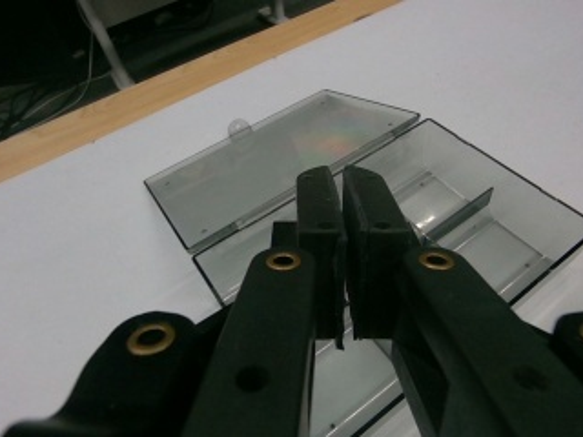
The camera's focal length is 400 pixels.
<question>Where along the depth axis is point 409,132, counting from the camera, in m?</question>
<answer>0.266m</answer>
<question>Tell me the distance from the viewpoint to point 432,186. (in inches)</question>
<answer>11.3in</answer>
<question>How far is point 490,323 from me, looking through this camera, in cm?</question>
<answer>5.9cm</answer>
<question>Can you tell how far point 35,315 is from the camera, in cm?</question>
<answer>26.5cm</answer>
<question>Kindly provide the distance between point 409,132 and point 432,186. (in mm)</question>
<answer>48mm</answer>
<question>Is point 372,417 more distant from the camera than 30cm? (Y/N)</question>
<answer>N</answer>
